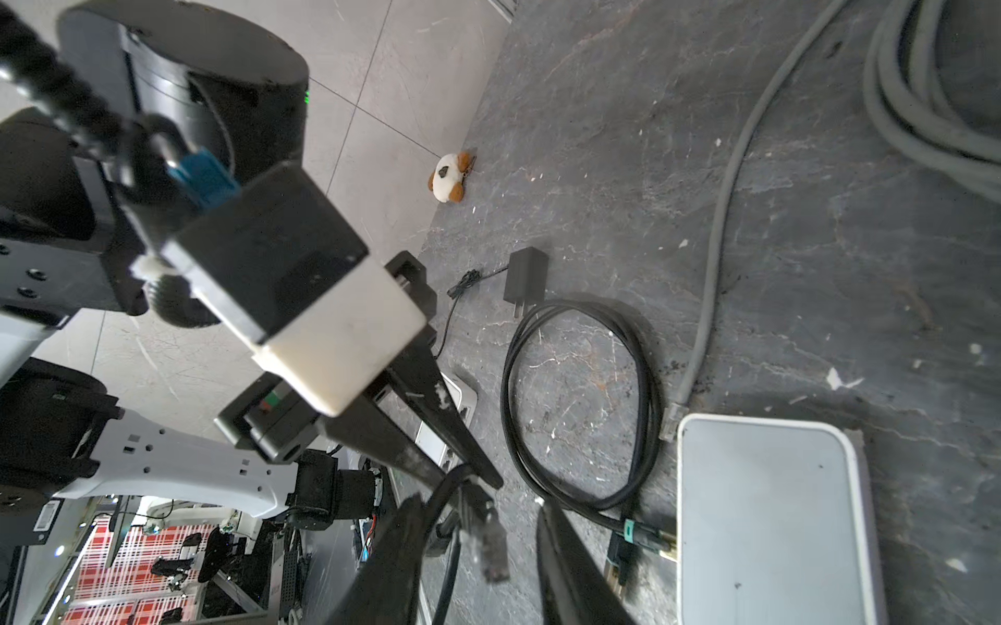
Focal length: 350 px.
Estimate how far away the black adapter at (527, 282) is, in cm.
35.0
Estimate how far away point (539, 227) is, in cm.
38.5
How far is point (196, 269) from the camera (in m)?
0.065
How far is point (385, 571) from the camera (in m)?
0.066
